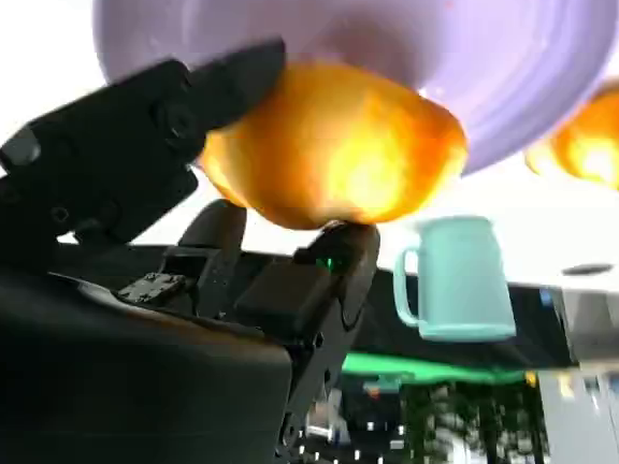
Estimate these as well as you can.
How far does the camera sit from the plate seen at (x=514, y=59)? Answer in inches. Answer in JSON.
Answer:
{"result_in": 6.9}
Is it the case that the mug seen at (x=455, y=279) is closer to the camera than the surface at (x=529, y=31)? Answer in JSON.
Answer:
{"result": false}
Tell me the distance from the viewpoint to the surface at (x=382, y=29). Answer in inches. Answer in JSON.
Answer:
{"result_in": 6.6}
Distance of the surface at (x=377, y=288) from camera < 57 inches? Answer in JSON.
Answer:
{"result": true}
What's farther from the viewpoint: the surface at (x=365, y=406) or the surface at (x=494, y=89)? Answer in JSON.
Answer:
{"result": "surface at (x=365, y=406)"}
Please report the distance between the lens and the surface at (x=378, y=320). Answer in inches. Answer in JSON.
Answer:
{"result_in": 31.8}
